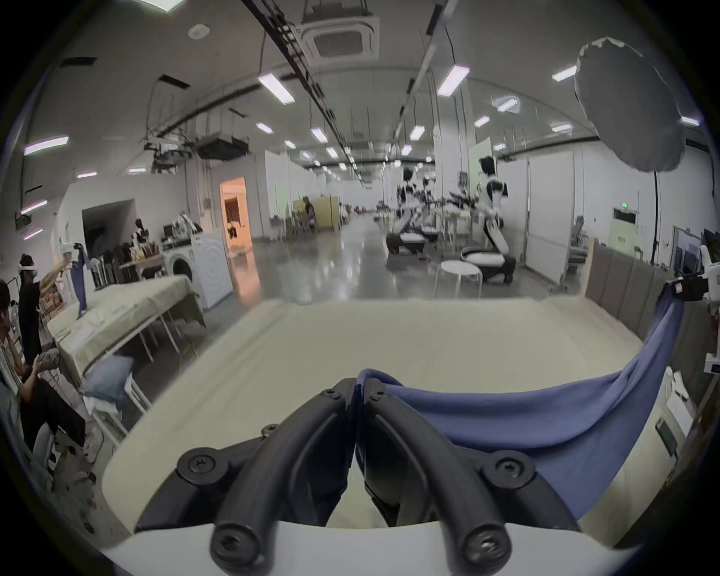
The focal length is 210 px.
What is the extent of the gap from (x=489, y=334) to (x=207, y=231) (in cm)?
267.6

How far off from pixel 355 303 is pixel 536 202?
10.831 ft

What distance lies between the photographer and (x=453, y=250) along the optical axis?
386.1 centimetres

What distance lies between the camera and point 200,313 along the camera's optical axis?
1451mm

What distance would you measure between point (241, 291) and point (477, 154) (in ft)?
15.449

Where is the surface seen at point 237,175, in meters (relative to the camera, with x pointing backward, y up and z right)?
(-5.830, 3.877, -4.182)

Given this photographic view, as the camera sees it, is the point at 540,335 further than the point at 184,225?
No

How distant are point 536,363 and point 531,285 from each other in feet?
7.915

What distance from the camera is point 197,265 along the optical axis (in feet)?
5.960

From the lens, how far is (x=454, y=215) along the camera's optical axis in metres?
3.459

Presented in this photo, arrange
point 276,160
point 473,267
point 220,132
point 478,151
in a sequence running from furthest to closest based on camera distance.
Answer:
1. point 276,160
2. point 220,132
3. point 478,151
4. point 473,267

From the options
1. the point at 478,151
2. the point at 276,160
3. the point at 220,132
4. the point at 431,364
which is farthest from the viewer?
the point at 276,160

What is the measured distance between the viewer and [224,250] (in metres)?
2.281

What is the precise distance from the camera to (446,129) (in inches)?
178.13

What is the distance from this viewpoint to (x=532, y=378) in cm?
45.4

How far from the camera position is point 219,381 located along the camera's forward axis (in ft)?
1.705

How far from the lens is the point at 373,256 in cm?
409.8

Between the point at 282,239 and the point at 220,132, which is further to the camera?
the point at 282,239

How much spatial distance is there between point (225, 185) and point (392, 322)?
8215 millimetres

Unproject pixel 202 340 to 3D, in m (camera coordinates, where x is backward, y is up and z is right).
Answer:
(-1.492, -0.450, -1.373)

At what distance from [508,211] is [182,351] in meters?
4.976

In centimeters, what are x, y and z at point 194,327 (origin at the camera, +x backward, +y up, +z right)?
(-169.0, -38.1, -165.4)

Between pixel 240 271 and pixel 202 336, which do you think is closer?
pixel 202 336
